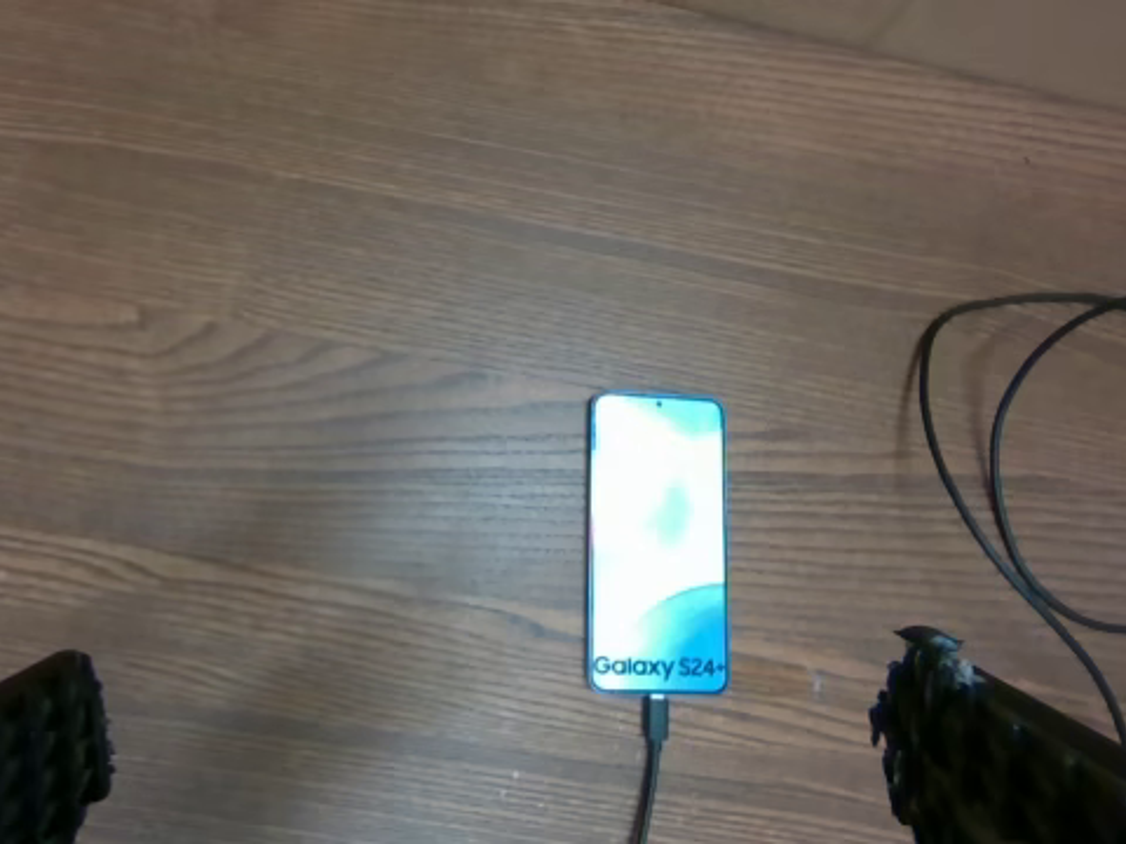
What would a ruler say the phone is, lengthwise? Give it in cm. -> 15.6
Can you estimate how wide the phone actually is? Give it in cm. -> 7.4
